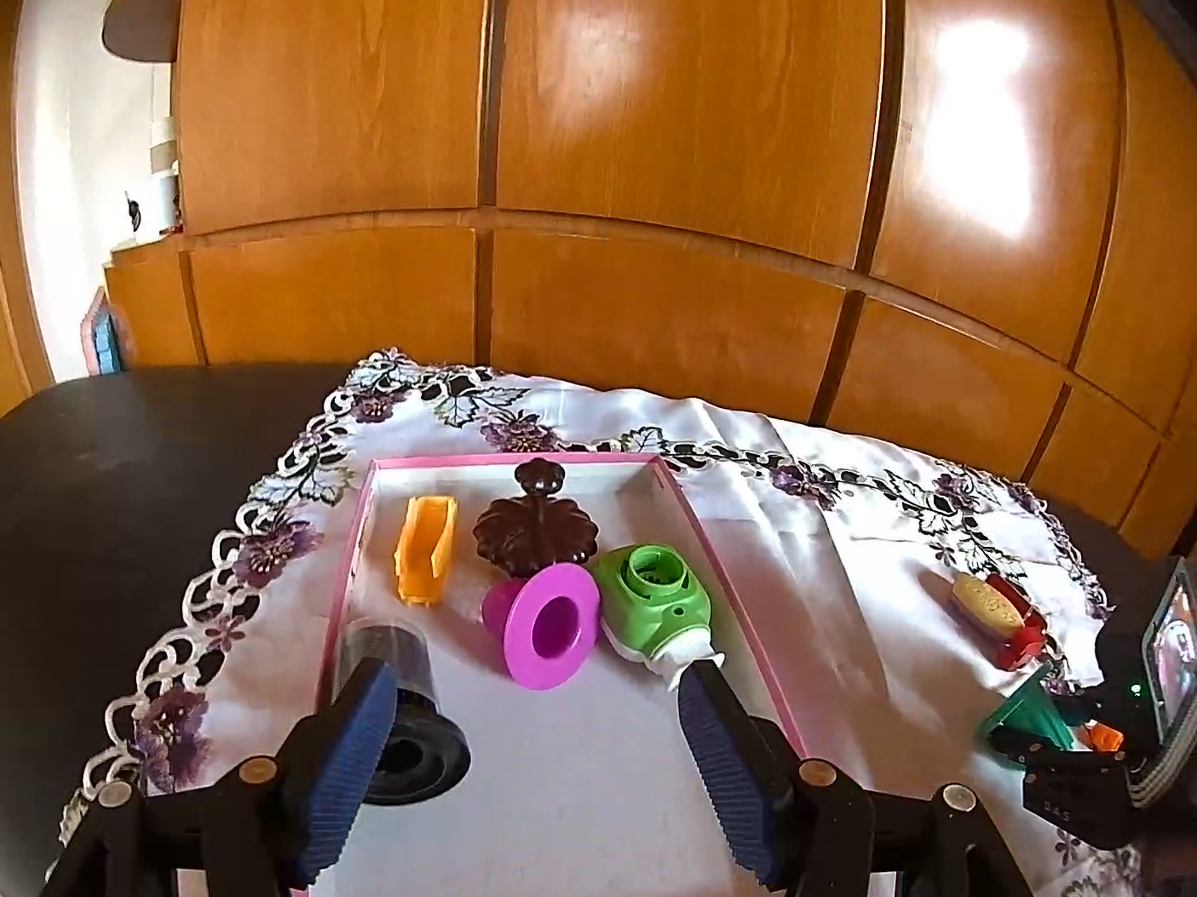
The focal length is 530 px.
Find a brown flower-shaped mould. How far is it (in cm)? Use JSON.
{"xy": [527, 533], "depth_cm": 26.1}
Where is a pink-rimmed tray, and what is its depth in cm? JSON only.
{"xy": [574, 883], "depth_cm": 16.3}
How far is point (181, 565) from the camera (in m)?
0.281
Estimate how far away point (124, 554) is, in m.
0.283
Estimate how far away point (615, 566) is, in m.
0.247
